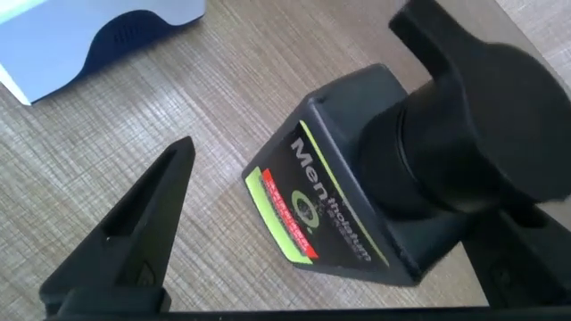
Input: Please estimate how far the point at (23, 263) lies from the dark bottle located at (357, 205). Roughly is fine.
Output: 14 centimetres.
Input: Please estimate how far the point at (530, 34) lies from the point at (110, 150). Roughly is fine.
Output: 38 centimetres.
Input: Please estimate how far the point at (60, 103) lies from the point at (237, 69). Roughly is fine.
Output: 10 centimetres.
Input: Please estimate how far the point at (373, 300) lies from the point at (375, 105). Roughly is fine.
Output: 13 centimetres.
